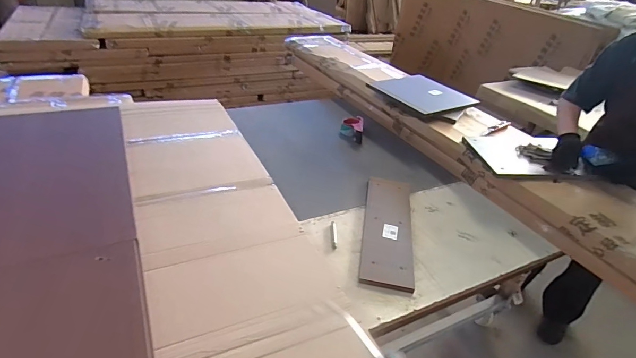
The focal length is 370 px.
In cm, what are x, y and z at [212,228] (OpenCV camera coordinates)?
(-24.3, 11.4, 85.6)

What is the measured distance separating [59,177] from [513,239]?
1.213 meters

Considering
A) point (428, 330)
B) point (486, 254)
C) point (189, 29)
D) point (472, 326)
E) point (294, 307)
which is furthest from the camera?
point (189, 29)

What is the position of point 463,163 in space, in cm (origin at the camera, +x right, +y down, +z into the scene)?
(50.5, -5.4, 129.4)

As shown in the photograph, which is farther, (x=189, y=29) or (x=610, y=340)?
(x=189, y=29)

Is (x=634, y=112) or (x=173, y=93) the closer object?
(x=634, y=112)

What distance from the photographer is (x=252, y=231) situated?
870 mm

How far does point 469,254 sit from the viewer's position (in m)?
1.046

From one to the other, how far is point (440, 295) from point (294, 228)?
394 millimetres

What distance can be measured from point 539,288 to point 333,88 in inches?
51.39

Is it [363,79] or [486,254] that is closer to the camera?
[486,254]

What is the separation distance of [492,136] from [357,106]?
64.7 cm

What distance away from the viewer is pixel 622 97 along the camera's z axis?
1197mm

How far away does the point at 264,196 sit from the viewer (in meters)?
0.971

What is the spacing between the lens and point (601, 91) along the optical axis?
124.1cm

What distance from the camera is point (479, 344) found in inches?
59.74

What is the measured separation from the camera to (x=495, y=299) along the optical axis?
1.476 m

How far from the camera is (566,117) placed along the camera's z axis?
126.2 centimetres

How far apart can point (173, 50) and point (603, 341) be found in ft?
8.817

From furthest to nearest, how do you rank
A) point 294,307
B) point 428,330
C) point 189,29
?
point 189,29, point 428,330, point 294,307

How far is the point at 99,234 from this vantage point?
74.0 centimetres

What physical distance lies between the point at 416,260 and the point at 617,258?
0.501 metres

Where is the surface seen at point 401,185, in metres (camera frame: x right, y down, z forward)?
(0.273, 0.022, 1.218)
